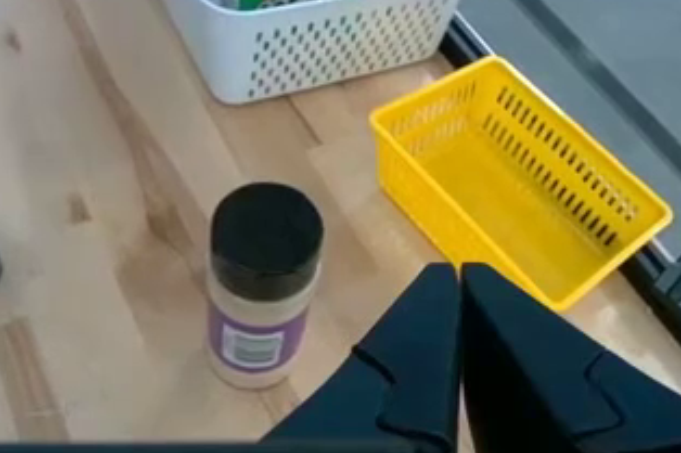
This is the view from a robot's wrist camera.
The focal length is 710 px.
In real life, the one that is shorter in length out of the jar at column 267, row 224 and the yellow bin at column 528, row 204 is the jar.
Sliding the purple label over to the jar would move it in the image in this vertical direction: up.
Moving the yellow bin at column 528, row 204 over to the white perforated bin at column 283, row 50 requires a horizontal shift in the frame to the left.
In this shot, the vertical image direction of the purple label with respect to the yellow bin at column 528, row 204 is down.
